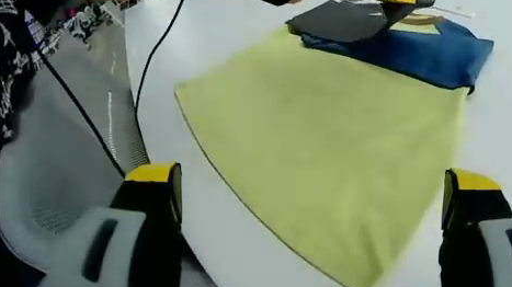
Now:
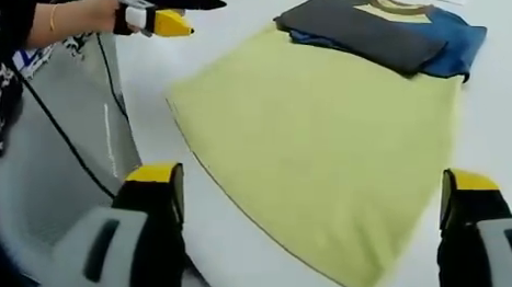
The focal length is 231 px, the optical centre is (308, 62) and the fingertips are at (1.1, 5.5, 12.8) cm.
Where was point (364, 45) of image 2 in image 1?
[374, 52]
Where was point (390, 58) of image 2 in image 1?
[399, 67]
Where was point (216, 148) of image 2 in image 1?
[224, 144]
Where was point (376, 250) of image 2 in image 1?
[377, 251]
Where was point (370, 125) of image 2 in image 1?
[376, 131]
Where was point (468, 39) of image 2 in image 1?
[475, 52]
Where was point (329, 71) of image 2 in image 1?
[339, 76]
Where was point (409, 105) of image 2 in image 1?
[415, 114]
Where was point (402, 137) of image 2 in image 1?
[407, 144]
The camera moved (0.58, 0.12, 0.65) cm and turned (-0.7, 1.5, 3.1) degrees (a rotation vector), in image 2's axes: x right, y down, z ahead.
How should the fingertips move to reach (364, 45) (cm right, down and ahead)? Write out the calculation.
Same point in image 1: (374, 52)
Lens distortion: small
With the camera's turn undone = (374, 52) rotated by (0.7, -1.5, -3.1) degrees = (367, 46)
Disparity in x = 367 - 364 = 3 px, too small to triangulate
Depth ≈ 31.4 cm
Right of the camera ≈ 7.8 cm
Down from the camera ≈ -2.3 cm
Offset = (right, down, depth) - fingertips = (7.8, -2.3, 31.4) - (1.1, 5.5, 12.8) = (6.7, -7.8, 18.6) cm
Would the fingertips close on that exact spot? no
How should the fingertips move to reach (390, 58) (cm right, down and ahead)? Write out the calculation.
Same point in image 1: (399, 67)
Lens distortion: small
With the camera's turn undone = (399, 67) rotated by (0.7, -1.5, -3.1) degrees = (392, 59)
Disparity in x = 392 - 390 = 2 px, too small to triangulate
Depth ≈ 28.0 cm
Right of the camera ≈ 10.4 cm
Down from the camera ≈ -0.5 cm
Offset = (right, down, depth) - fingertips = (10.4, -0.5, 28.0) - (1.1, 5.5, 12.8) = (9.3, -6.0, 15.2) cm
Would the fingertips close on that exact spot? no
